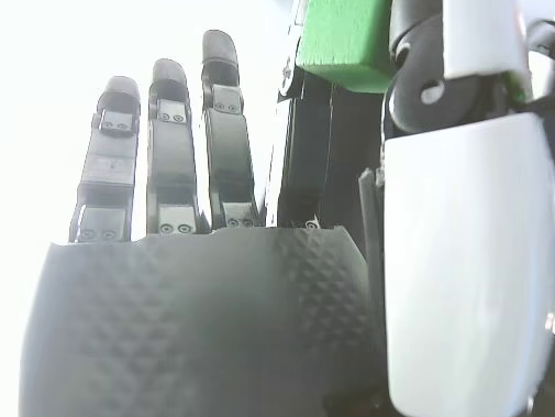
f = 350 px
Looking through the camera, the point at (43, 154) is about 34 cm away.
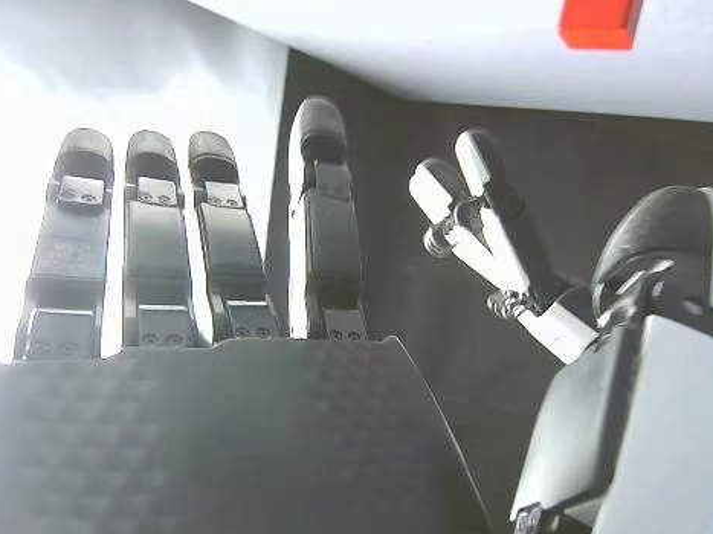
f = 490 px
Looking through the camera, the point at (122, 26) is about 41 cm away.
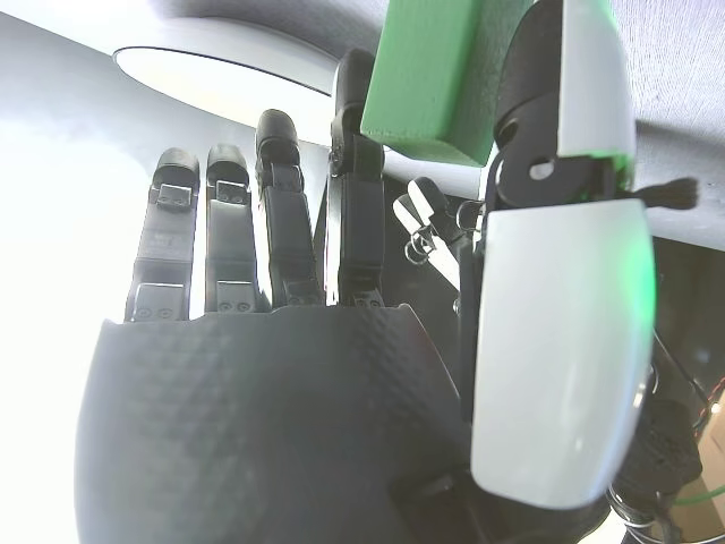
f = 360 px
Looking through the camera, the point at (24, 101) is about 28 cm away.
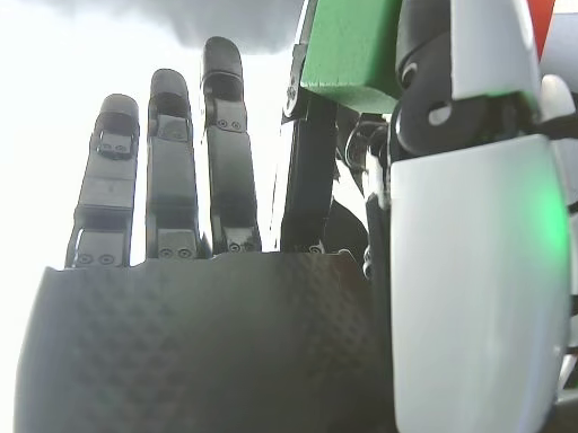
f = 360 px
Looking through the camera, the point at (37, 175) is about 28 cm away.
